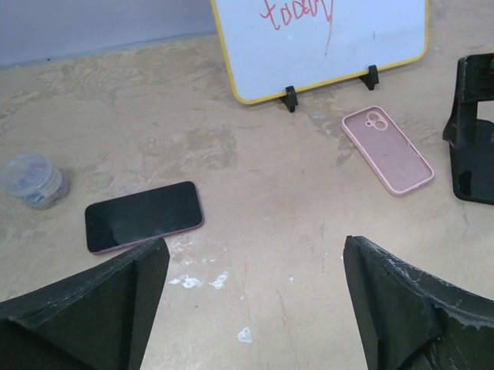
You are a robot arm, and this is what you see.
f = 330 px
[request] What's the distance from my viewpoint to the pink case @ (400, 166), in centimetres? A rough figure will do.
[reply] About 49 centimetres from the camera.
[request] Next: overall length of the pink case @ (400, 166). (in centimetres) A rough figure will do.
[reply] Looks like 15 centimetres.
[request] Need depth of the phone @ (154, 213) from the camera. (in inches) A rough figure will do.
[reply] About 17 inches from the camera.
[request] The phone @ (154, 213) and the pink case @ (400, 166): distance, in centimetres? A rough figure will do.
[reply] approx 35 centimetres
